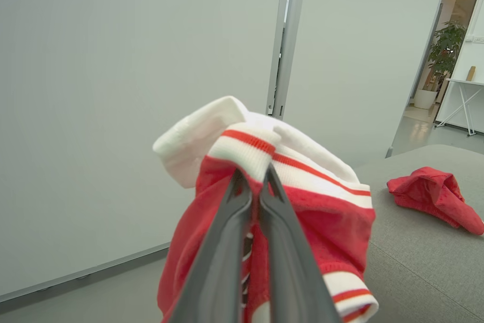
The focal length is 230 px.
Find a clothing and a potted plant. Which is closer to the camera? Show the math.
Clothing: at (425, 191), depth ~ 46.8 cm
Potted plant: at (444, 51), depth ~ 381.0 cm
Compare the depths: 46.8 < 381.0
Closer: clothing
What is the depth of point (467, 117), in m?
3.39
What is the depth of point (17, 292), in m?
0.52
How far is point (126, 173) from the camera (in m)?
0.57
